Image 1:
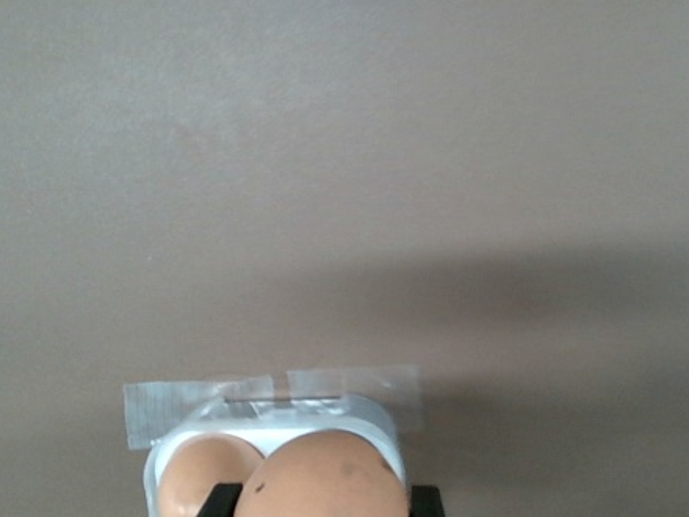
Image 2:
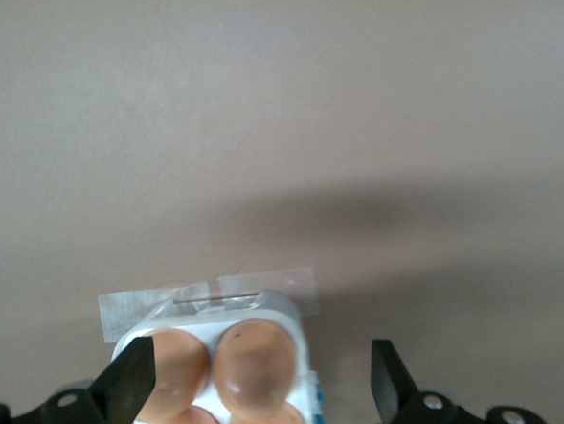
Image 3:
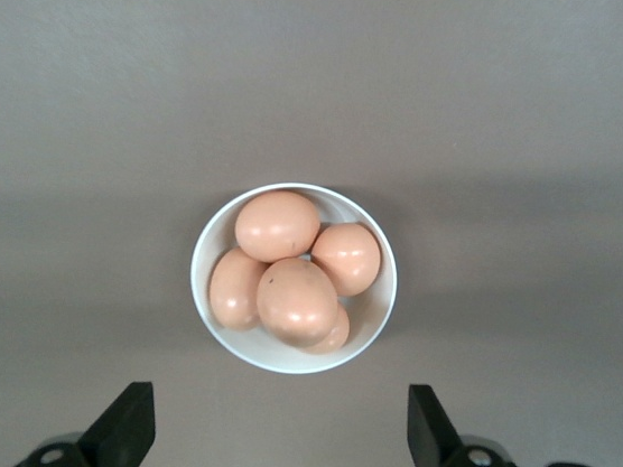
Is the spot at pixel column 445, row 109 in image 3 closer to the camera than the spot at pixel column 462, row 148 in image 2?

no

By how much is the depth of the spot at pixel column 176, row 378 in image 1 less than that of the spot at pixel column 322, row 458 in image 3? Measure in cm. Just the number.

8.0

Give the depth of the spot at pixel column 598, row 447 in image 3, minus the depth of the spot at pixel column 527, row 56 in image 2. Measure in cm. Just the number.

13.1

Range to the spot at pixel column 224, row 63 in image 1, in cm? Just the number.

24.7

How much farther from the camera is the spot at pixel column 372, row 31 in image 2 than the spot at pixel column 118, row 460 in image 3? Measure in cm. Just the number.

7.9

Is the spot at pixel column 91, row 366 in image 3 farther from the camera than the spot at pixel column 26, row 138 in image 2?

yes

